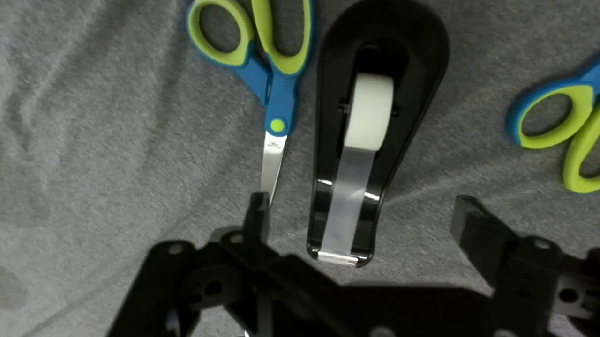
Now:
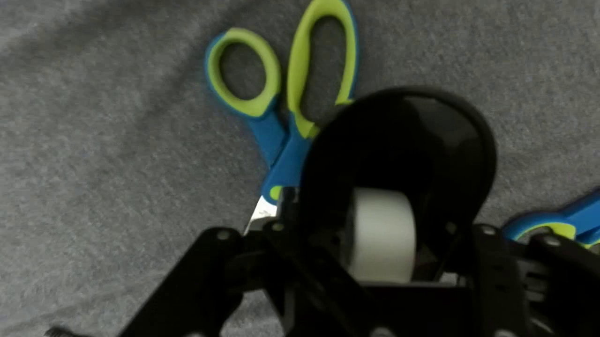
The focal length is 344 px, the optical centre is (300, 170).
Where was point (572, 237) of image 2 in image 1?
[590, 97]
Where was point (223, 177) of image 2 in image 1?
[237, 122]
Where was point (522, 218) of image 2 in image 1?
[530, 92]
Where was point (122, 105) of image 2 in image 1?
[145, 85]
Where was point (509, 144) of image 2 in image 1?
[494, 19]
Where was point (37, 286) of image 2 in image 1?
[141, 233]
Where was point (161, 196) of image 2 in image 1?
[197, 149]
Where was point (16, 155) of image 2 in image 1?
[94, 141]
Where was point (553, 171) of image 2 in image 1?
[554, 33]
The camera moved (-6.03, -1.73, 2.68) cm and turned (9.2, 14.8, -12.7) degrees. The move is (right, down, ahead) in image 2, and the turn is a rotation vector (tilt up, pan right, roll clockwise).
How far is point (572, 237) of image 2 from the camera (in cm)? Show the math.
Same point in image 1: (590, 97)
Lens distortion: small
Corrected for the turn = (590, 97) rotated by (-9.2, -14.8, 12.7) degrees = (464, 206)
Disparity in x = 464 - 572 = -108 px
Pixels from centre = 464 - 300 = 164 px
Depth = (focal length * move right - pixels from centre * move ahead) / disparity = (344 * (-6.03) - 164 * 2.68) / (-108) = (-2074.32 - 439.52) / (-108) = -2513.84 / (-108) = 23.3 cm
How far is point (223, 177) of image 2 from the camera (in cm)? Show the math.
Same point in image 1: (237, 122)
Lens distortion: small
Corrected for the turn = (237, 122) rotated by (-9.2, -14.8, 12.7) degrees = (148, 152)
Disparity in x = 148 - 223 = -75 px
Pixels from centre = 148 - 300 = -152 px
Depth = (focal length * move right - pixels from centre * move ahead) / disparity = (344 * (-6.03) - (-152) * 2.68) / (-75) = (-2074.32 - (-407.36)) / (-75) = -1666.96 / (-75) = 22.2 cm
